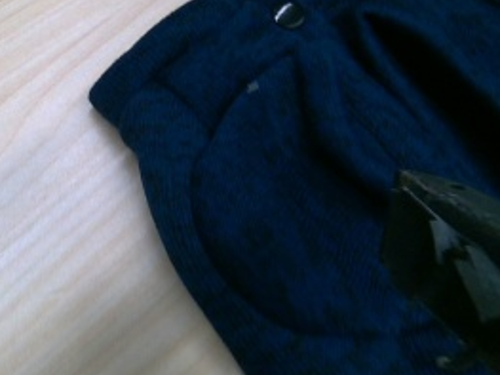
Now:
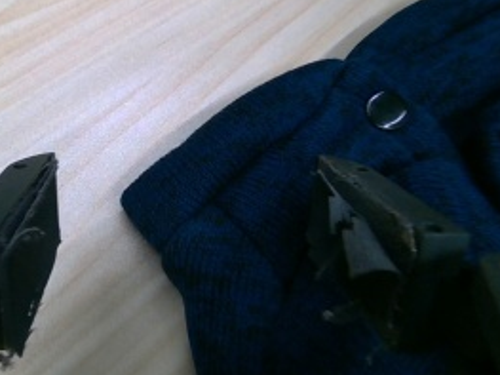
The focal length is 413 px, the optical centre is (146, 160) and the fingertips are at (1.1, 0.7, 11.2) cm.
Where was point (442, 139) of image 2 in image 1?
[329, 30]
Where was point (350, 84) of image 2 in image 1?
out of view
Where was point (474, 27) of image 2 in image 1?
out of view
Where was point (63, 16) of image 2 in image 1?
out of view
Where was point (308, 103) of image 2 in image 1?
[225, 9]
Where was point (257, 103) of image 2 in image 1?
[186, 10]
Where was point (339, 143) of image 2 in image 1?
[249, 36]
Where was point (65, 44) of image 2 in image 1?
out of view
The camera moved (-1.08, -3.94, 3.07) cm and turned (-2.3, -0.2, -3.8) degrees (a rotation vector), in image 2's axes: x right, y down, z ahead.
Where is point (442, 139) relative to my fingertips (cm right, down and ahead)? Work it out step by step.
In image 1: (329, 30)
Lens distortion: small
Corrected for the turn = (329, 30) rotated by (2.3, 0.2, 3.8) degrees = (342, 24)
Parallax in y = 24 - 139 = -115 px
Pixels from centre = 24 - 160 = -136 px
Depth = (focal length × move down - pixels from centre × move ahead) / parallax = (413 × (-3.94) - (-136) × 3.07) / (-115) = (-1627.22 - (-417.52)) / (-115) = -1209.7 / (-115) = 10.5 cm
Right of the camera = (x - centre x) × depth / focal length = (442 - 146) × 10.5 / 413 = 7.5 cm
Down from the camera = (y - centre y) × depth / focal length = (139 - 160) × 10.5 / 413 = -0.5 cm
Offset = (right, down, depth) - fingertips = (7.5, -0.5, 10.5) - (1.1, 0.7, 11.2) = (6.4, -1.2, -0.7) cm
Would closing now pinch that exact spot? no
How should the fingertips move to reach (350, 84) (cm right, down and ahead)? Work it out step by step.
In image 1: out of view, so can't triangulate
Depth ≈ 10.8 cm
Right of the camera = (x - centre x) × depth / focal length = (350 - 146) × 10.8 / 413 = 5.3 cm
Down from the camera = (y - centre y) × depth / focal length = (84 - 160) × 10.8 / 413 = -2.0 cm
Offset = (right, down, depth) - fingertips = (5.3, -2.0, 10.8) - (1.1, 0.7, 11.2) = (4.2, -2.7, -0.4) cm
Would closing now pinch that exact spot? no
